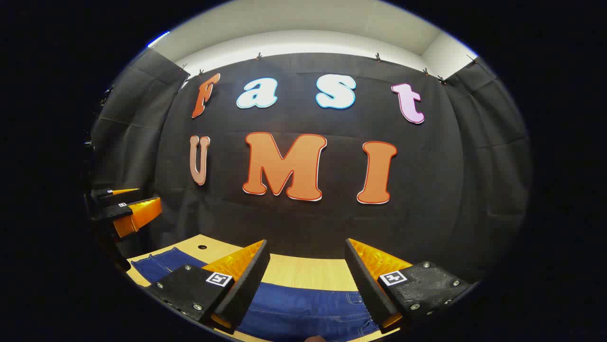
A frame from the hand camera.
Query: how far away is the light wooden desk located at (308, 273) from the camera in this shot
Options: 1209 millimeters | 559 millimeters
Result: 559 millimeters
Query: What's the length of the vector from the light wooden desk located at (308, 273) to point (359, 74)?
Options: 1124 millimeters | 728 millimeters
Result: 1124 millimeters
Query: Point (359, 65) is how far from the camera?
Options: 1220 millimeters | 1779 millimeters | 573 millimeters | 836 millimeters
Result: 573 millimeters
